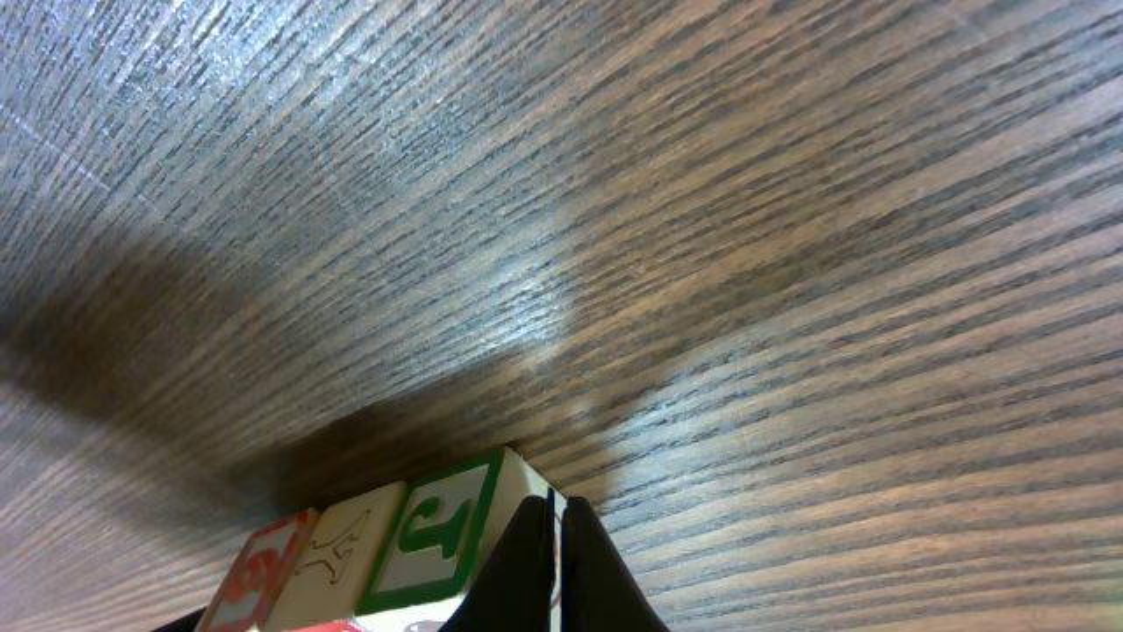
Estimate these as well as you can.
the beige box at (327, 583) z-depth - 11.0 centimetres
